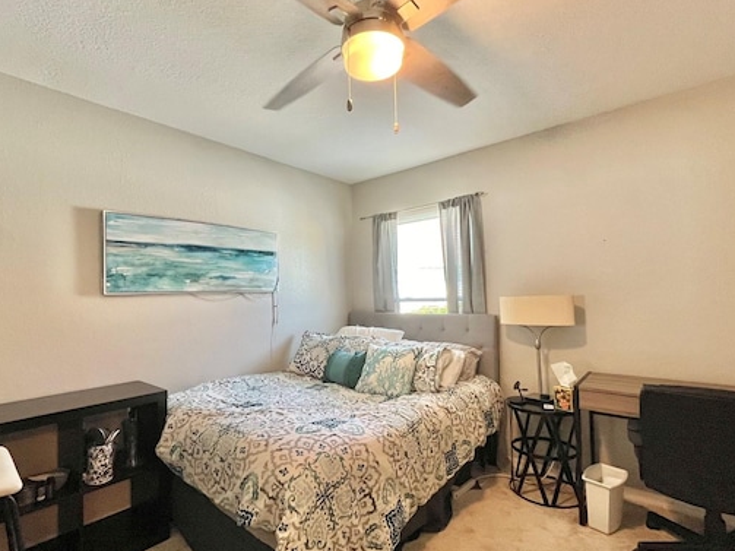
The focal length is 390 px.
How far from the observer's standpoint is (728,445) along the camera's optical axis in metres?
1.77

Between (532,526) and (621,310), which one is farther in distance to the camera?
(621,310)

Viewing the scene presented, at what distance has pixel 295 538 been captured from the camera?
1.45 metres

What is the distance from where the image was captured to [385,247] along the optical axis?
3982 millimetres

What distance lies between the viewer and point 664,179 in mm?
2673

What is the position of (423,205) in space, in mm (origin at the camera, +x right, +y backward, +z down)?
(506, -3780, -661)

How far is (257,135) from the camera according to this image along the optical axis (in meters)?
3.00

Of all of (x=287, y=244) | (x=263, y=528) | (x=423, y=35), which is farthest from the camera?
(x=287, y=244)

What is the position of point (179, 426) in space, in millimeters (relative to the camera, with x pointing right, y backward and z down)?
(-1066, -2135, 846)

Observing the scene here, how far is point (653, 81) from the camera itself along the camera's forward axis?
2476 mm

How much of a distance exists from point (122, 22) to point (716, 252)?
11.2ft

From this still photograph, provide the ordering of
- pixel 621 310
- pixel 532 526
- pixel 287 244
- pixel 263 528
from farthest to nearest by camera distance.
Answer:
pixel 287 244 → pixel 621 310 → pixel 532 526 → pixel 263 528

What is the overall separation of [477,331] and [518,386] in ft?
1.80

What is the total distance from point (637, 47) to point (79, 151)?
3.19m

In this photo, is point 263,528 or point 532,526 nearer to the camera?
point 263,528

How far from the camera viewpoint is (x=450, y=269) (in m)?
3.53

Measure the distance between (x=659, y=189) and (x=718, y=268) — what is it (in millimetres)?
582

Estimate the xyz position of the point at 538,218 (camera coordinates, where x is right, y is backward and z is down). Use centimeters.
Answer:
(131, -316, -44)

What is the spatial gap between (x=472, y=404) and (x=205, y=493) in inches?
68.0

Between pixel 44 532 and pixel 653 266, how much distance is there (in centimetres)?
397

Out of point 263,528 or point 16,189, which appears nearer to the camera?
point 263,528

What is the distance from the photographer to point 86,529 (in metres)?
2.05

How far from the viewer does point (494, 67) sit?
7.39 ft
